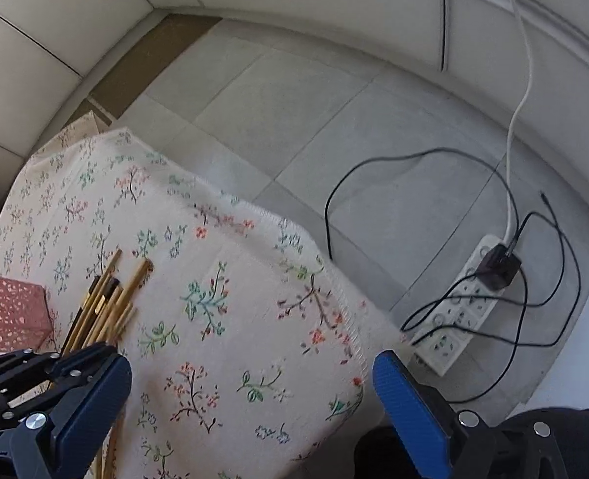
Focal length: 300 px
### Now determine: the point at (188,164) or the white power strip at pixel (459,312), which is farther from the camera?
point at (188,164)

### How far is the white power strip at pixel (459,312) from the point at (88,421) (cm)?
43.1

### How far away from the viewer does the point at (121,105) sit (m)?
0.812

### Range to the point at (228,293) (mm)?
212

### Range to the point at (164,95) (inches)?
29.4

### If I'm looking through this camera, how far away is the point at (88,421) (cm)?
6.2

